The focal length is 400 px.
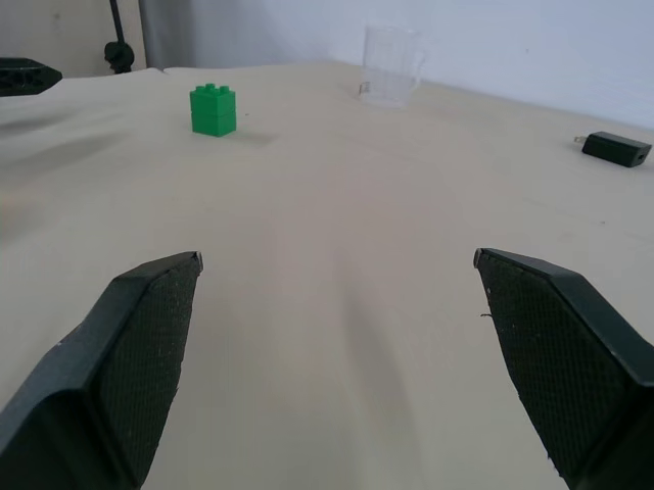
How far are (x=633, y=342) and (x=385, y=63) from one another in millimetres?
543

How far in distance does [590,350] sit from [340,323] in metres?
0.13

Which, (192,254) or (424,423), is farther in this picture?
(424,423)

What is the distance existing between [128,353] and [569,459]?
7.5 centimetres

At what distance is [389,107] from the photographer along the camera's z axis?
56.5 cm

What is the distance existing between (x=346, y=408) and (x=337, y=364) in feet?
0.07

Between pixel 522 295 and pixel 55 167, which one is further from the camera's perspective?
pixel 55 167

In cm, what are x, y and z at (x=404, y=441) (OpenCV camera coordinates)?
(2.8, 6.8, 13.8)

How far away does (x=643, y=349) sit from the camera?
6.0 cm

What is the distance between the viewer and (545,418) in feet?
0.24

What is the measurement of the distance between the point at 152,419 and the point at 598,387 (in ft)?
0.24

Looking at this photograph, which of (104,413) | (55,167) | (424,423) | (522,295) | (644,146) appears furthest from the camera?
(644,146)

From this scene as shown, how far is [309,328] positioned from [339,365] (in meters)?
0.03

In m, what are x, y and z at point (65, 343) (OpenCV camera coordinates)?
(-0.040, 0.015, 0.062)

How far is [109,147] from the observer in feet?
1.16

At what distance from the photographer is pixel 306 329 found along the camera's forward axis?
0.18 m

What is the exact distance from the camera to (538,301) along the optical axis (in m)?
0.08

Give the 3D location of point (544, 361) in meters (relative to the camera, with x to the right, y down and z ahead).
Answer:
(0.041, 0.022, 0.074)

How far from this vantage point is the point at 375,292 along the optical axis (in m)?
0.21

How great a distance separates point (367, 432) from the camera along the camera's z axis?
0.14 m

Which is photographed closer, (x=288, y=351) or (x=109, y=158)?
(x=288, y=351)

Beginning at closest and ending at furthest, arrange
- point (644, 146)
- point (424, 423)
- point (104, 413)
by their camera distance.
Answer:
point (104, 413) → point (424, 423) → point (644, 146)

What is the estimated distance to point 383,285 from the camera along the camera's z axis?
214mm
